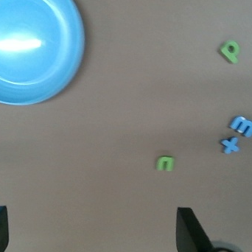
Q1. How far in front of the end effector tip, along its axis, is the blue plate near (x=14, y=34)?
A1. 28.6 cm

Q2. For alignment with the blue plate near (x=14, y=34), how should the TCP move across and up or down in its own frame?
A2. 13.7 cm to the left, then 16.0 cm up

